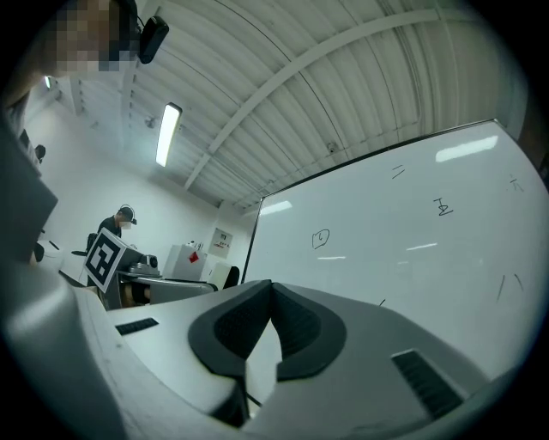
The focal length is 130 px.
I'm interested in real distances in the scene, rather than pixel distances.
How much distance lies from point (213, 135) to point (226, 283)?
6.612ft

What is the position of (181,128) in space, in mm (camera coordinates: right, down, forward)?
(-1348, -1312, 1405)

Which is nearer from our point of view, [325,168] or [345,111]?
[345,111]

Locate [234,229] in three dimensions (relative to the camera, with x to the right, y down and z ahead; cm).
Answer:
(-94.7, 25.2, 298.1)

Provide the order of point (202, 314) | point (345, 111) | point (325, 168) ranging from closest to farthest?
point (202, 314), point (345, 111), point (325, 168)

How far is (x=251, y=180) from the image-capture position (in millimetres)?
2248

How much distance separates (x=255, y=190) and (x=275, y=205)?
1.98m

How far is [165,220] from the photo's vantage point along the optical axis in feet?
6.78

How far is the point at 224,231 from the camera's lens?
9.181 ft

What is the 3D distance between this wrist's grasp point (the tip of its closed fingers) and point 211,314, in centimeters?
5.4

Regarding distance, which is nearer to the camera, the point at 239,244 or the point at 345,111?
the point at 345,111

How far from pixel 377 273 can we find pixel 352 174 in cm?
33.1

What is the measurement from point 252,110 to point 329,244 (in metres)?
1.62

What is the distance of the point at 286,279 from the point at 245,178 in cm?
212.3

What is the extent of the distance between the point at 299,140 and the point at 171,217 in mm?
2623

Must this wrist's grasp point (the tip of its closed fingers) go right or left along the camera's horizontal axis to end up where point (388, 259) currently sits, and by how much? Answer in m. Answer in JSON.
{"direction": "right", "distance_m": 0.270}

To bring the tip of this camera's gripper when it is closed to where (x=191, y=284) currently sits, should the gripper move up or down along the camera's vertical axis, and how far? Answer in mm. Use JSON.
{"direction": "down", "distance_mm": 21}

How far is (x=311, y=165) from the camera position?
1798 millimetres

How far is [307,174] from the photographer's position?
6.416 ft

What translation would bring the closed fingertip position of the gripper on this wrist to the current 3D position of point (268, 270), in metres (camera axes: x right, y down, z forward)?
(-0.014, 0.134, 0.350)

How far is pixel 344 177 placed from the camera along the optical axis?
1.386ft

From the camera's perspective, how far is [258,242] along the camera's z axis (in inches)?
22.39

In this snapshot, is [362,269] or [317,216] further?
[317,216]

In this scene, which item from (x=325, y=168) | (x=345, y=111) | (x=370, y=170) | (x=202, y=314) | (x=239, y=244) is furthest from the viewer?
(x=239, y=244)

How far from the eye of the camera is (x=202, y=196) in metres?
2.70

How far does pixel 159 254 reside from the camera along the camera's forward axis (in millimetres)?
1874

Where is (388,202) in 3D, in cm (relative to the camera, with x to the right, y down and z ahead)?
(31.1, -4.6, 28.7)
